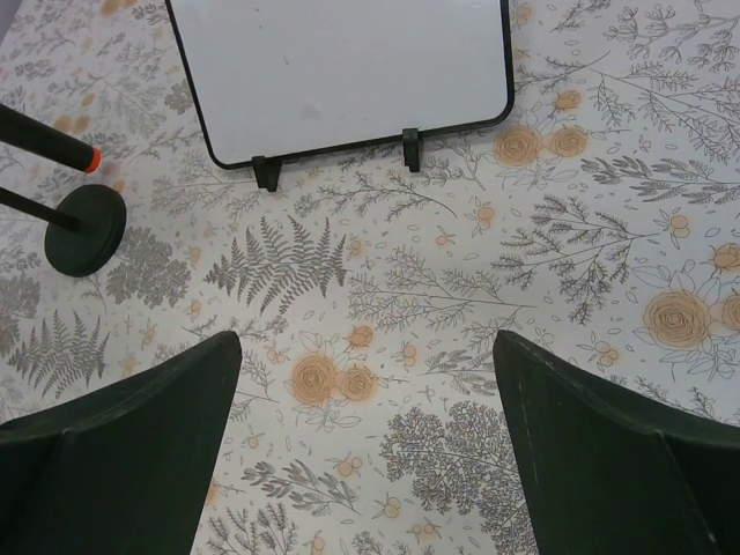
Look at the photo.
(1) Report the depth value at the surface at (271, 168).
Solution: ~44.3 cm
(2) Could you figure out which of the surface at (414, 161) and the surface at (128, 182) is farther away?
Solution: the surface at (128, 182)
(3) In this picture, how far from the camera is the surface at (143, 445)?
Solution: ~9.0 cm
(4) Less than 80 cm from the camera: is that where the surface at (310, 183) is?
Solution: yes
